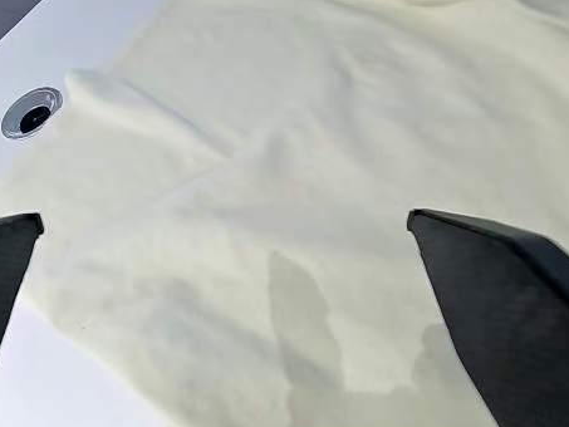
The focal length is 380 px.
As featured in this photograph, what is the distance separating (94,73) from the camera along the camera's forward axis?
1.111ft

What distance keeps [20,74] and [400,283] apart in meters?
0.40

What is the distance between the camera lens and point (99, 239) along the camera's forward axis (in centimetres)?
24.7

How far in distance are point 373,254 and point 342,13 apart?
21.8 cm

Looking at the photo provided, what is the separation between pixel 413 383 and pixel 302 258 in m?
0.08

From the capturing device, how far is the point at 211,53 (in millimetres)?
325

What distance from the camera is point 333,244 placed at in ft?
0.68

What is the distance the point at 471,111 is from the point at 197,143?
178 millimetres

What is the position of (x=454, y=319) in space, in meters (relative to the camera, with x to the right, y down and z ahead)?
(0.036, 0.023, 0.085)

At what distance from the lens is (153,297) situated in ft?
0.70

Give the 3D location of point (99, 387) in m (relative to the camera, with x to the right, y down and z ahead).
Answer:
(-0.099, 0.094, 0.197)

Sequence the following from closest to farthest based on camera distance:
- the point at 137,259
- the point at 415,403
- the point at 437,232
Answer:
the point at 437,232 < the point at 415,403 < the point at 137,259

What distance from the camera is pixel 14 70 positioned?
0.37 metres

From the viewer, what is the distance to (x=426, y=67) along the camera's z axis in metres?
0.26

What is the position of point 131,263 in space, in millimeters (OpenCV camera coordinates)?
(-96, 31, 230)

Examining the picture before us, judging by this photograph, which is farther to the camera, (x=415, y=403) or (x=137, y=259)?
(x=137, y=259)

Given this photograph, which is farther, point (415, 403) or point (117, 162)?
point (117, 162)

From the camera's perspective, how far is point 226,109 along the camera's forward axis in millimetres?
286

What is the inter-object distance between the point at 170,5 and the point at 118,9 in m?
0.06

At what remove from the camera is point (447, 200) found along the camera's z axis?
0.21m

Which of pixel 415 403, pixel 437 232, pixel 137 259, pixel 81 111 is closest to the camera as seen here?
pixel 437 232

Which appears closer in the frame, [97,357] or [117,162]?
[97,357]

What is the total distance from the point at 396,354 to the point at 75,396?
0.17 meters
